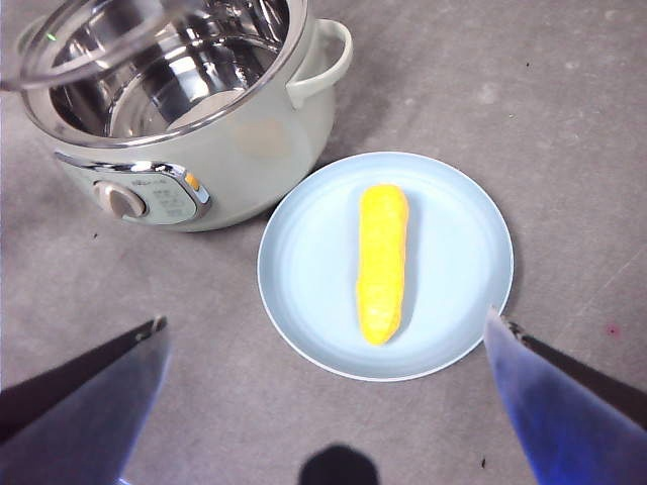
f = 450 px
Q1. pointing line of jaws within 2 inches of the plate at (303, 304)
A1. No.

Q2. How far from the tips of my gripper is the cob at (381, 263)?
A2. Roughly 8.5 inches.

Q3. Camera distance of the plate at (303, 304)?
A3. Roughly 14.6 inches.

